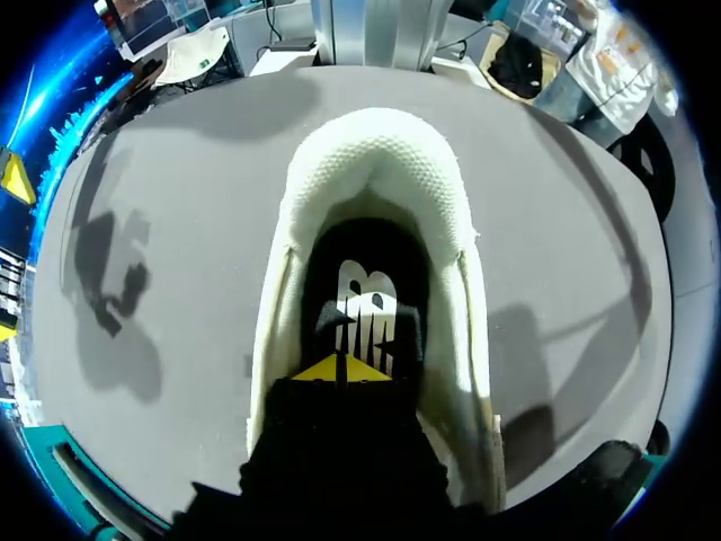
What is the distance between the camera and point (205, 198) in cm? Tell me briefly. From the lens, point (205, 198) is about 17.7 cm away.
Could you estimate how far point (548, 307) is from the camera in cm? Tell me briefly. From the viewpoint of this photo, point (548, 307) is 15.4 cm away.
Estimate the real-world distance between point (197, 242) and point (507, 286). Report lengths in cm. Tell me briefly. Point (197, 242) and point (507, 286) sit about 25.3 cm from each other.
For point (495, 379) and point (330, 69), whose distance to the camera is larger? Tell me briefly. Ranking point (495, 379) and point (330, 69) by depth, the farther comes out as point (330, 69).
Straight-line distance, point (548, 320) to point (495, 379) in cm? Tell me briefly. The direct distance between point (548, 320) and point (495, 379) works out to 7.3 cm.
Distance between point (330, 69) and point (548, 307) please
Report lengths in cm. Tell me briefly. Measured in 3D, the distance from point (330, 69) to point (548, 307) is 35.4 cm.
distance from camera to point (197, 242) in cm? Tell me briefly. From where the picture was taken, point (197, 242) is about 16.8 cm away.
